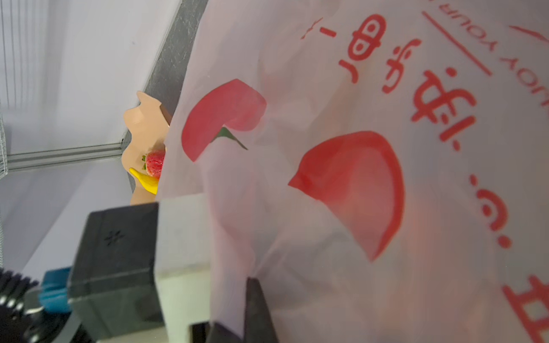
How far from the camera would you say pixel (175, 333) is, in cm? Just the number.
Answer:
9.7
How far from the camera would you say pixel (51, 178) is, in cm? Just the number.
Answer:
71.1
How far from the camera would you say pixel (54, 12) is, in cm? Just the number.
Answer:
39.8
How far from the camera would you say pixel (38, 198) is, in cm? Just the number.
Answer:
68.0
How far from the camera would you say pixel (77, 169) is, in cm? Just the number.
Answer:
76.0
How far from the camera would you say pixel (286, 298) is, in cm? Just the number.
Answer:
9.5
